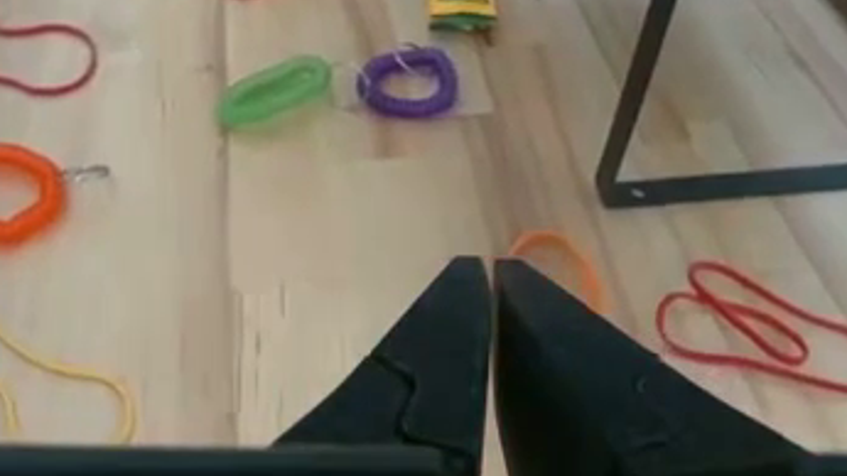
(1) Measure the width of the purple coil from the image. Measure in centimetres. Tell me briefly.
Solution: roughly 5.2 cm
